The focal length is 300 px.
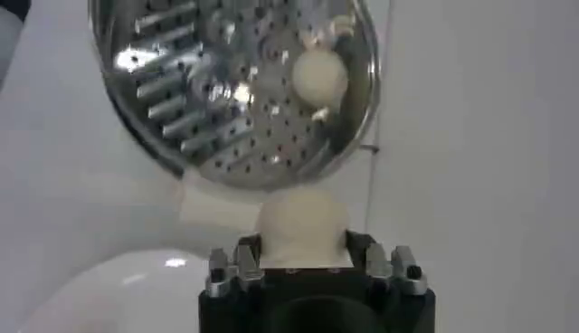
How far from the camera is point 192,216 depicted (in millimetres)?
268

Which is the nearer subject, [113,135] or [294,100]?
[294,100]

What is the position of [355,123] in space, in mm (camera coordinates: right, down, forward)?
(74, -55, 345)

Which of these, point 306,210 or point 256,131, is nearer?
point 306,210

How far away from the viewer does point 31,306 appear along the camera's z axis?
0.36 m

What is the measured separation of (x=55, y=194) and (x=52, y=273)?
3.99 inches

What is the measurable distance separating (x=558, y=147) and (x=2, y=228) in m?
0.66

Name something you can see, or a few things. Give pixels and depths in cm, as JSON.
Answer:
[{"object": "baozi", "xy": [318, 75], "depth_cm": 35.5}]

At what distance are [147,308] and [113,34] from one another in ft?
1.13

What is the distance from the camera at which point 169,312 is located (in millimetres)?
416

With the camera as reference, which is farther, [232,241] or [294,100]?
[232,241]

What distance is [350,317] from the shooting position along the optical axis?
4.09 inches

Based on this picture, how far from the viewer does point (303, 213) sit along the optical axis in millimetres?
185

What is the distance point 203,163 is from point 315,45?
0.714ft

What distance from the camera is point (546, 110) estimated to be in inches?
13.65

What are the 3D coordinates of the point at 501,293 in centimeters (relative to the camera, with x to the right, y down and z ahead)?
(25.2, 14.7, 35.0)

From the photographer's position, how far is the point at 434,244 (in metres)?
0.45

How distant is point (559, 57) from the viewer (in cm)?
34.6
